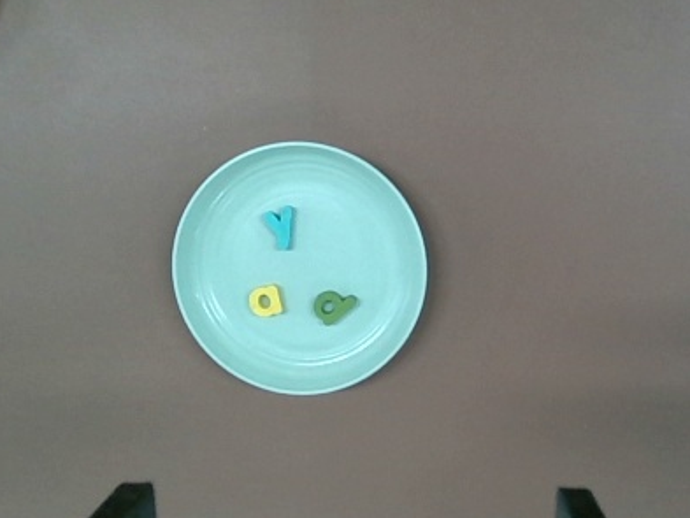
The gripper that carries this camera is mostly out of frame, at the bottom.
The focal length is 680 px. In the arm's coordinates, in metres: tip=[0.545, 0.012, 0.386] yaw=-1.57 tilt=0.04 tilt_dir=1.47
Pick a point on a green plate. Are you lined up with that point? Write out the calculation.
Green plate: pixel (369, 208)
Going straight down, the gripper lands at: (409, 278)
Gap right in the picture ≈ -0.031 m
Gap up in the picture ≈ 0.055 m
Picture right, in the arm's axes = (cos(yaw), sin(yaw)) = (cos(-1.57), sin(-1.57)) = (0.001, -1.000)
Picture up, in the arm's axes = (-sin(yaw), cos(yaw)) = (1.000, 0.001)
Move = gap right × picture right + gap up × picture up = -0.031 × (0.001, -1.000) + 0.055 × (1.000, 0.001) = (0.055, 0.031) m
New position = tip + move = (0.545, 0.012) + (0.055, 0.031) = (0.600, 0.043) m
Distance to move = √(0.055² + 0.031²) = 0.063 m
Lined up (within 0.02 m)? 0.063 ≥ 0.02, so no
